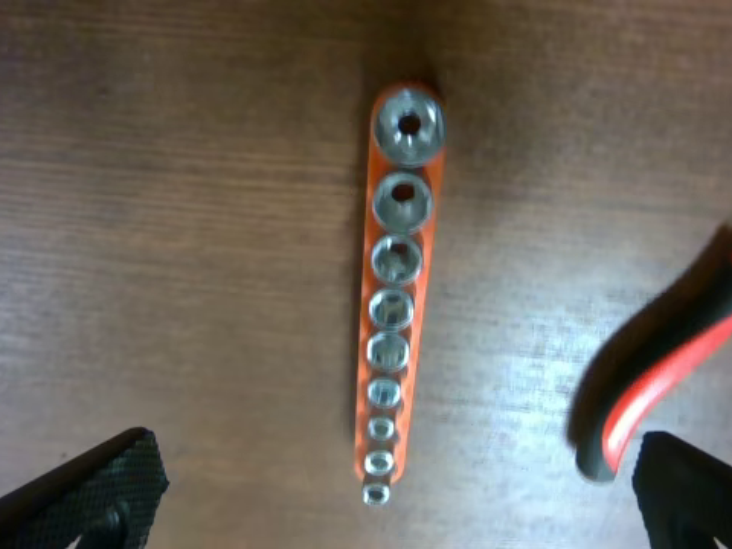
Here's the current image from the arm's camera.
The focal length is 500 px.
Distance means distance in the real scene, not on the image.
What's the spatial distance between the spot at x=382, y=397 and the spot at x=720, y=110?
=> Approximately 0.113 metres.
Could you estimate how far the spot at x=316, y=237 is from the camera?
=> Approximately 0.139 metres.
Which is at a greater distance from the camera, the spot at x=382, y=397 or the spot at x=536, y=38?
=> The spot at x=382, y=397.
